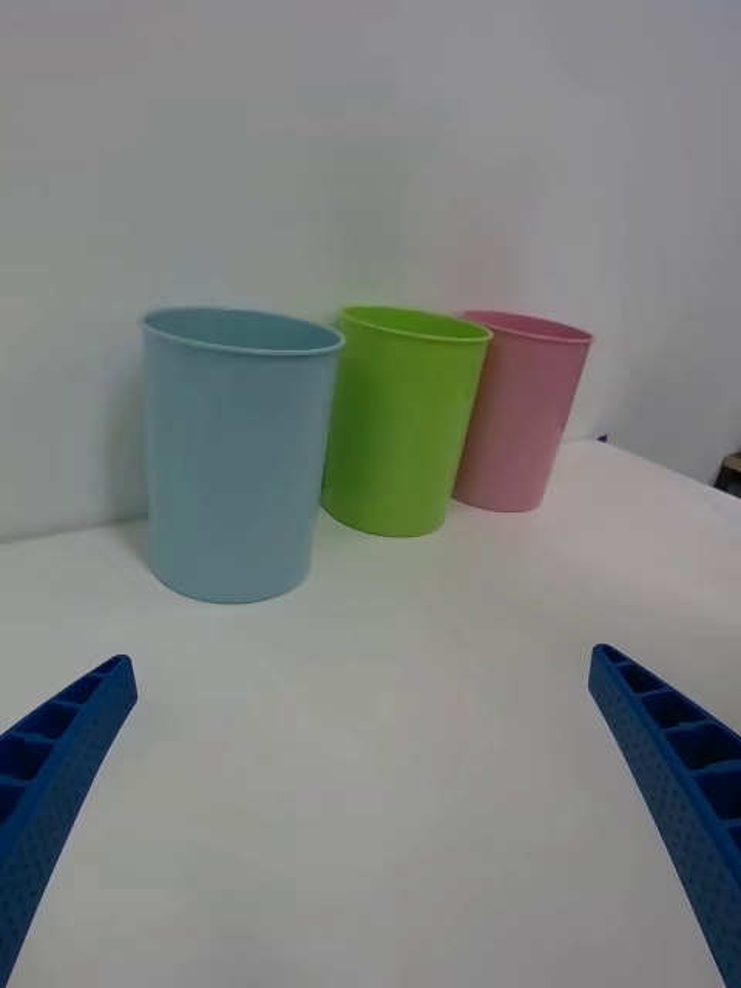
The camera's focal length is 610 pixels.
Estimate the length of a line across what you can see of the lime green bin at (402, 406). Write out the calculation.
Physical span ≈ 26.4 cm
Edge pixels: (380, 532), (417, 311)
Apparent span = √((417 - 380)² + (532 - 311)²) = 224 px
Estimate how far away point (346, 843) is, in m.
0.330
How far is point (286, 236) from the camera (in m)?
0.598
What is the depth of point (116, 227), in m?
0.507
